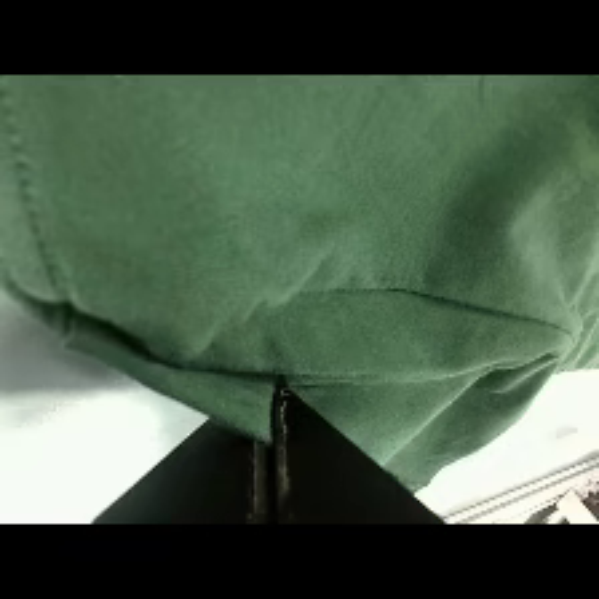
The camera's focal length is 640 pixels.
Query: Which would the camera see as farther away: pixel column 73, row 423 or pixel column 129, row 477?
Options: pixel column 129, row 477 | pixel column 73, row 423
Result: pixel column 129, row 477
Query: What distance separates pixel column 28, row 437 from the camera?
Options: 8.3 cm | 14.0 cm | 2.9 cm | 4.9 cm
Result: 14.0 cm
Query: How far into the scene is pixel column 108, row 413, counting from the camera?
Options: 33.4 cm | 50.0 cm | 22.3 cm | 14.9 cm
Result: 14.9 cm
